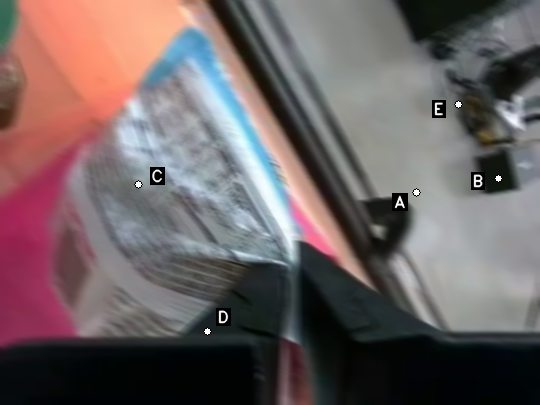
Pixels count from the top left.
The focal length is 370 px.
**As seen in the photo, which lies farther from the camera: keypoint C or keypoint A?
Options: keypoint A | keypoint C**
keypoint A

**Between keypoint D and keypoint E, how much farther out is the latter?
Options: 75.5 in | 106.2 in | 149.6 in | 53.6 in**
106.2 in

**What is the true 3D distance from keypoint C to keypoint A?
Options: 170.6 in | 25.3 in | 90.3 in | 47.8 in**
90.3 in

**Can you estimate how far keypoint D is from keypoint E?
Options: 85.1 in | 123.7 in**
123.7 in

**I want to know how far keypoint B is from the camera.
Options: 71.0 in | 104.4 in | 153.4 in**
104.4 in

